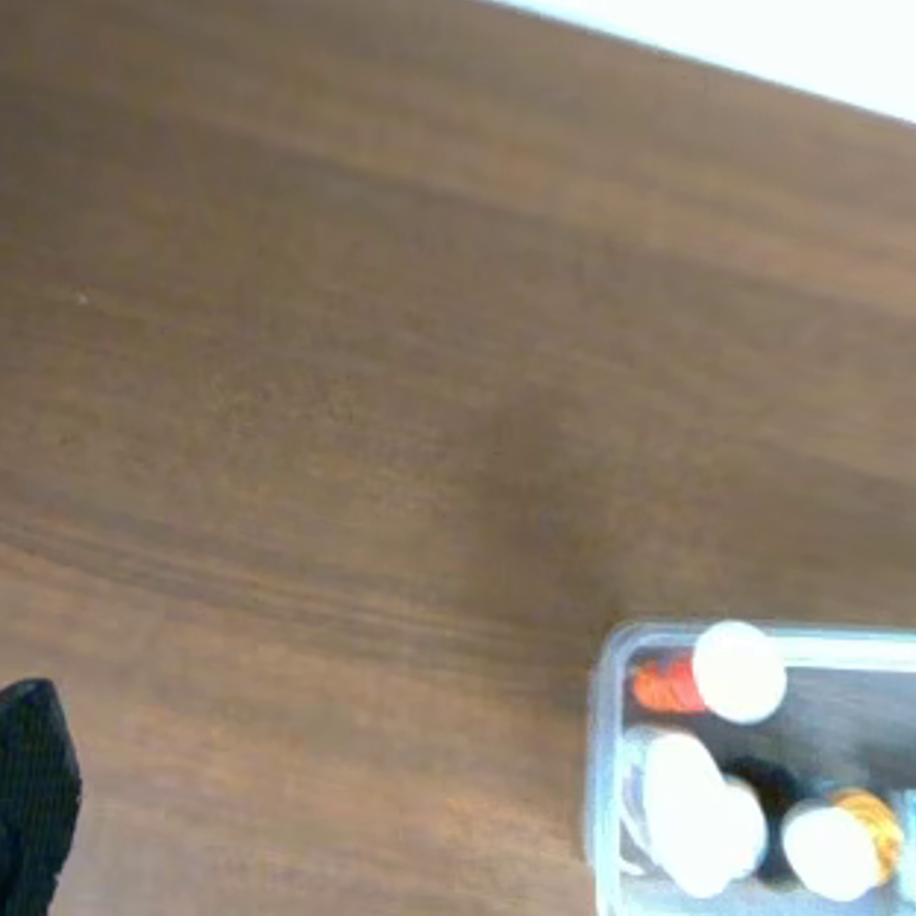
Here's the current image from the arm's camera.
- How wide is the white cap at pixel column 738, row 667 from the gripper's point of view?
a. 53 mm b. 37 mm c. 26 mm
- b
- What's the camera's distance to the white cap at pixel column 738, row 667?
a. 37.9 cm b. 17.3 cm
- a
